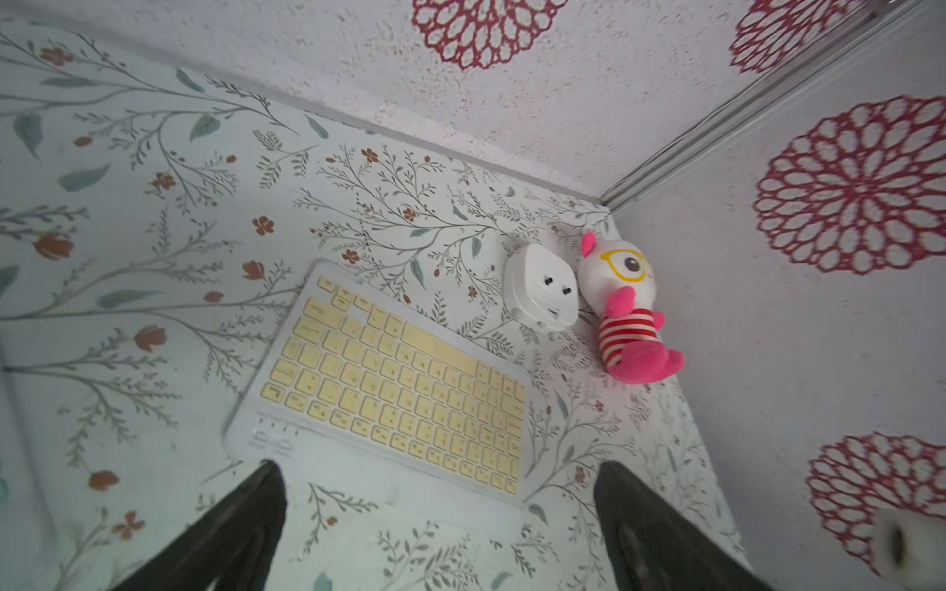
Q: How wide do my fingers need to spread to hold the yellow keypad at pixel (x=379, y=380)? Use mm.
A: 95 millimeters
Q: Of the pink plush toy and the yellow keypad at pixel (x=379, y=380), which has the smaller depth?
A: the yellow keypad
Q: Can you estimate how long the yellow keypad at pixel (x=379, y=380) is? Use mm.
A: 223 millimeters
Q: Work out how far the small white gadget at pixel (x=540, y=286) is from the camera's viewpoint. Use mm.
A: 365 millimeters
